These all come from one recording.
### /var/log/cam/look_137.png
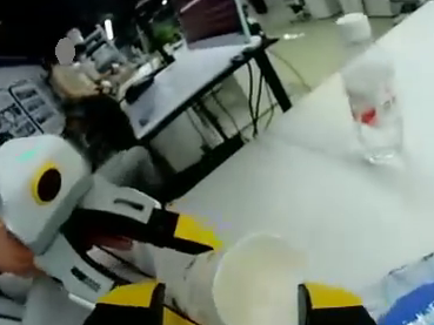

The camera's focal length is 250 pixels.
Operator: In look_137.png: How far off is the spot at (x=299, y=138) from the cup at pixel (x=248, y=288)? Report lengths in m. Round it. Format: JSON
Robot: {"estimate_m": 0.31}
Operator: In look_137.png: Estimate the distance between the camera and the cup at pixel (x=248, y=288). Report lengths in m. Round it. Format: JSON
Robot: {"estimate_m": 0.11}
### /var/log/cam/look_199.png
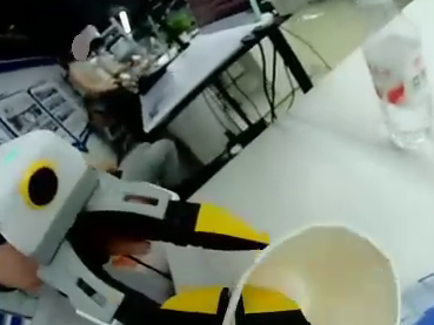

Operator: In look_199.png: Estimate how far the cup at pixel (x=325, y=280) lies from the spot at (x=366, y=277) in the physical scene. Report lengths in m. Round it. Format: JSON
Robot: {"estimate_m": 0.02}
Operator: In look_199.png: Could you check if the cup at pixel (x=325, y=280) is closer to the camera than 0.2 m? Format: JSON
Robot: {"estimate": true}
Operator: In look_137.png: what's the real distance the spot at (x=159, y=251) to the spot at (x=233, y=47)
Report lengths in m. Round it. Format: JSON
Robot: {"estimate_m": 0.37}
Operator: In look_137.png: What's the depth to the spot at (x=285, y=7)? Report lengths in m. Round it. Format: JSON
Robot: {"estimate_m": 3.79}
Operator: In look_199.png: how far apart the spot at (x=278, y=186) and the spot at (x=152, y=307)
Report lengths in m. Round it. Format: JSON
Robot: {"estimate_m": 0.23}
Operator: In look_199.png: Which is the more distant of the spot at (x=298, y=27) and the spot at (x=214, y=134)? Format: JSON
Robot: {"estimate": "spot at (x=298, y=27)"}
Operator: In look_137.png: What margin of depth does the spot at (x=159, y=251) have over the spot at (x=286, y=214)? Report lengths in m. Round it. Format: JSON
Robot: {"estimate_m": 0.07}
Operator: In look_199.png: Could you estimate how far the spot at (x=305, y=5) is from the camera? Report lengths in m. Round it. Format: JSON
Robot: {"estimate_m": 3.56}
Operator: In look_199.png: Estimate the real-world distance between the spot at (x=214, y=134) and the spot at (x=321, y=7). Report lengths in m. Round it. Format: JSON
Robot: {"estimate_m": 2.97}
